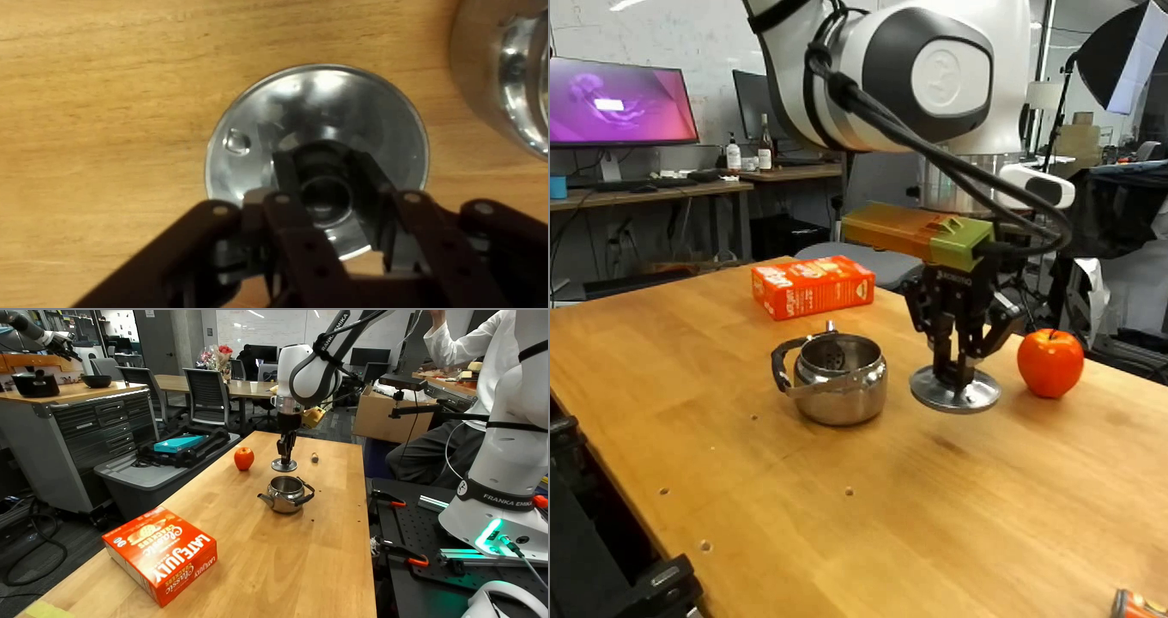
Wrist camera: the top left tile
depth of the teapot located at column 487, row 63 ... 18.4 cm
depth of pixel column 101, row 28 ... 21.6 cm
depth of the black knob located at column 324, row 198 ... 16.9 cm
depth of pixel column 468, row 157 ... 25.1 cm
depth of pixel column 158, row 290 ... 8.8 cm
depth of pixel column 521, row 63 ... 16.9 cm
